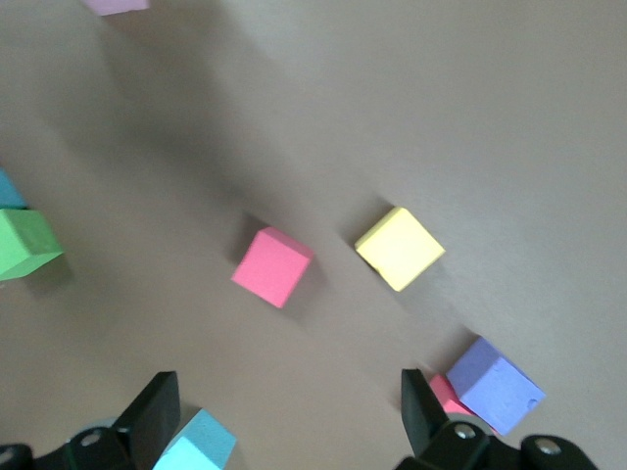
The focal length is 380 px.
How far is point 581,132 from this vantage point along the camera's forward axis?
40.2 centimetres

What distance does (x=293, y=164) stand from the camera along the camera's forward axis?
43.3cm

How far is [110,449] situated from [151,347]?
1.329 feet

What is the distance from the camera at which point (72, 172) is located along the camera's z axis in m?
0.456

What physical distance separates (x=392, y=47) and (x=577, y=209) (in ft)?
0.880

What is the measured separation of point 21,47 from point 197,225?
0.985 feet

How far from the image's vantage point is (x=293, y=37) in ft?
1.382

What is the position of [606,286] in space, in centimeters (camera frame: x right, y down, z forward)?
(32.0, 5.5, 41.3)

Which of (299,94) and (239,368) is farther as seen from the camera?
(239,368)

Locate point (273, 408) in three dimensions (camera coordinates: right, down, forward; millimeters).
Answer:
(-51, 210, 459)

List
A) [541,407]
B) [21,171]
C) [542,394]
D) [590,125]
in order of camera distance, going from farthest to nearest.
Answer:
[21,171], [541,407], [590,125], [542,394]

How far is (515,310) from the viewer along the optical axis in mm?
424

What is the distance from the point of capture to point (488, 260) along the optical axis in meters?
0.423

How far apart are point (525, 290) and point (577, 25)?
28.5 cm

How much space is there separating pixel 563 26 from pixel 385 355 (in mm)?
405

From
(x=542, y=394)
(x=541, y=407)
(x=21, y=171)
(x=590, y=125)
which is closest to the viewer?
(x=542, y=394)

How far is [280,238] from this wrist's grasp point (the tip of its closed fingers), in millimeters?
248

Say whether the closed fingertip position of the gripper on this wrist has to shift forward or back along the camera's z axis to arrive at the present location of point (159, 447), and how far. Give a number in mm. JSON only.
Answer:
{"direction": "back", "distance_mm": 33}

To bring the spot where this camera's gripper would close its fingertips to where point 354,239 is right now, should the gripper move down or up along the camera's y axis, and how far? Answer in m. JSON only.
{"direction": "up", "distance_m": 0.056}

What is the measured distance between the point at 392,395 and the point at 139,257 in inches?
13.56

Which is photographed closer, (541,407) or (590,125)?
(590,125)

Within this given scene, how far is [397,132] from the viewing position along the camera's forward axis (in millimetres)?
420

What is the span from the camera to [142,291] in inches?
18.13

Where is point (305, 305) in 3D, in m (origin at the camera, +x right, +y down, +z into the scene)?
(-0.012, 0.081, 0.445)

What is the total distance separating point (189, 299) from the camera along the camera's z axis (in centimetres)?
45.6

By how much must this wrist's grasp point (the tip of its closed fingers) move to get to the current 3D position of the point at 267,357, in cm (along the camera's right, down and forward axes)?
(-4.7, 8.6, 29.0)

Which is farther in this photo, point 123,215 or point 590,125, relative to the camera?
point 123,215
